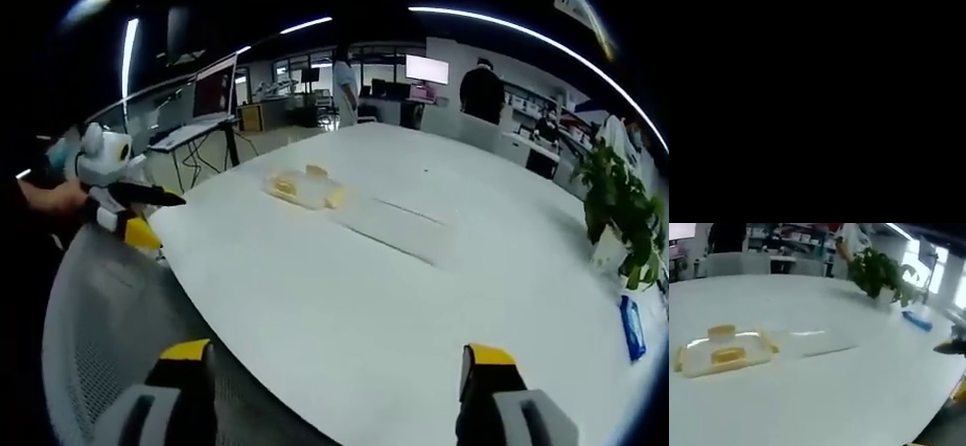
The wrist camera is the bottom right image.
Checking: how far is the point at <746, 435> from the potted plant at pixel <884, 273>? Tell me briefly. 83.8 centimetres or so.
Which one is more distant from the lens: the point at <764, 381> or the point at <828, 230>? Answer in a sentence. The farther one is the point at <828, 230>.
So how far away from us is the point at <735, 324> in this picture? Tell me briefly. 42.0 centimetres from the camera.
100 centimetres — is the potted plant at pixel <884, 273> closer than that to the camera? Yes.
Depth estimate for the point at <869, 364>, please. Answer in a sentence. It's about 38.1 centimetres away.
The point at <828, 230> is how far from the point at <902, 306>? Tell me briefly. Roughly 416.4 centimetres in a straight line.
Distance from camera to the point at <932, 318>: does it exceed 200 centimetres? No.
